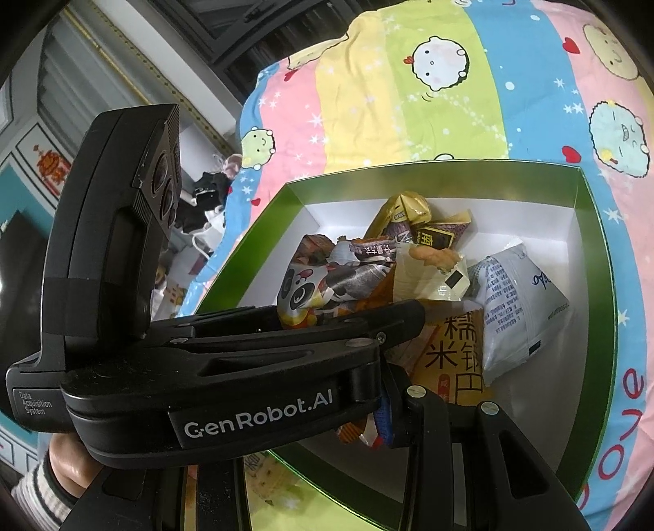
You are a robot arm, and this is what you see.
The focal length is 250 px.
### Looking at this photo, what's the depth of the spot at pixel 458,219?
That's 6.6 inches.

### Find the depth of the spot at pixel 334,335.
Somewhere near 2.9 inches.

### what's the real distance the spot at pixel 406,103 to the spot at pixel 266,118
The distance is about 9.5 inches.

### Assess if the spot at pixel 266,118 is at a larger distance from the camera than the spot at pixel 194,385.
Yes

### How far away from the viewer does the spot at pixel 406,103 sit?
9.5 inches, roughly.

